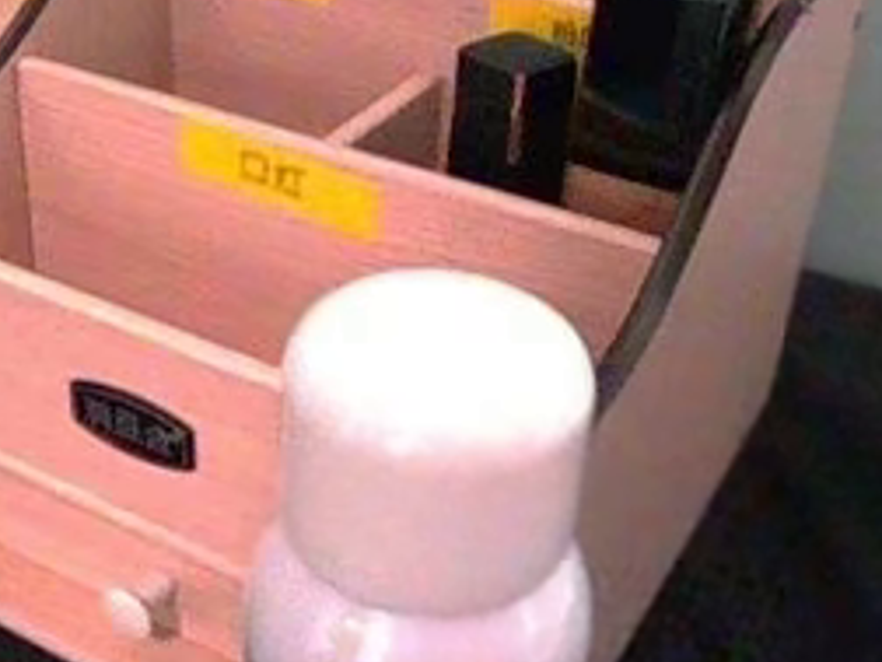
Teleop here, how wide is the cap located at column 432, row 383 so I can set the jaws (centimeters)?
That'd be about 3.3cm.
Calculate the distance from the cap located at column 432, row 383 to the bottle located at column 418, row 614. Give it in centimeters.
Best guess: 2.7cm.
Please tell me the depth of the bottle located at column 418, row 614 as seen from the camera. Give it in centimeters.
That's 15.4cm.
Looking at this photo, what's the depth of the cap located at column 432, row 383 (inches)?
It's 5.8in away.
